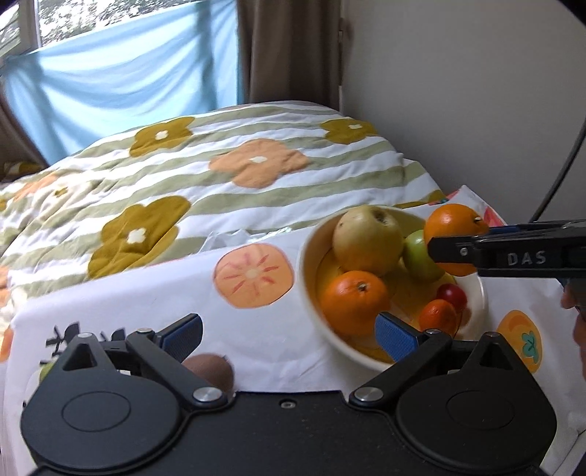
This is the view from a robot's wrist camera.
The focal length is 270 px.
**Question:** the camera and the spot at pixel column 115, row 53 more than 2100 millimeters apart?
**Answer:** no

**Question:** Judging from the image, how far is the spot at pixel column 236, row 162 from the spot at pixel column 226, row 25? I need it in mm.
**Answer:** 933 millimeters

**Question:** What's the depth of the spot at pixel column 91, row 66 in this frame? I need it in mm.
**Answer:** 838 millimeters

